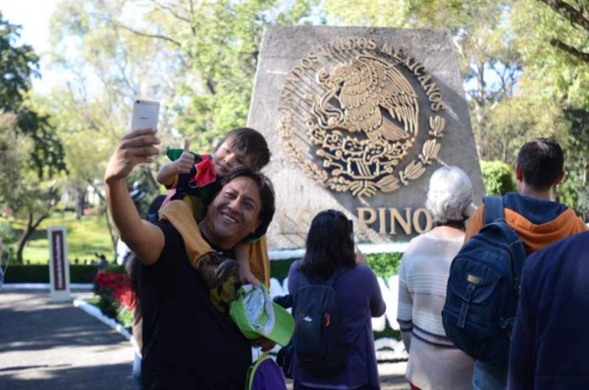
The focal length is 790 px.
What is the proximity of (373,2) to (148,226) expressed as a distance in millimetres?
20570

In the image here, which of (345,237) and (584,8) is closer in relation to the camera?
(345,237)

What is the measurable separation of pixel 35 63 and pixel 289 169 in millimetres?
19025

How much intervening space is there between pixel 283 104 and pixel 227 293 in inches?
294

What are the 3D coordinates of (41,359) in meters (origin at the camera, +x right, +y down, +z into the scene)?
(-3.47, 2.26, 10.80)

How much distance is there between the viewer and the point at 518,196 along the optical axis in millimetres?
3438

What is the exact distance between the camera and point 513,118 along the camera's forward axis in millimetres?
34094

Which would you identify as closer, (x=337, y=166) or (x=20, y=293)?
(x=337, y=166)

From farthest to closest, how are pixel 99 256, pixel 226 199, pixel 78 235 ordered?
pixel 78 235 > pixel 99 256 > pixel 226 199

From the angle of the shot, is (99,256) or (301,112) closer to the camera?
(301,112)

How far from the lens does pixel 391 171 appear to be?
10.1 metres

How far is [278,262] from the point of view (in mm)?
9383

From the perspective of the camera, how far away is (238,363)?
8.57 feet

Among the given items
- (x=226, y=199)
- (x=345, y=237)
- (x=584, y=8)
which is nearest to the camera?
(x=226, y=199)

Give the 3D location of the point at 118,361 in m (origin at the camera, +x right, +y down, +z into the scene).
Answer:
(-2.30, 2.18, 10.26)

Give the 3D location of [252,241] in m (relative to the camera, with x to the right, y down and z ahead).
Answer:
(-0.16, 0.17, 2.94)

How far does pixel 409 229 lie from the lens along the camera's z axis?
10117mm

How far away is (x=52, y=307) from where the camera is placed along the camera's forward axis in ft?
66.2

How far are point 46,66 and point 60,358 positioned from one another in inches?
1335

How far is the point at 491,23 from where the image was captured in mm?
33438

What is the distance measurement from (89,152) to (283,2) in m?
19.1

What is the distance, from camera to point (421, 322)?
413 cm

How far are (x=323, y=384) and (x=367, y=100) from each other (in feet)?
20.2
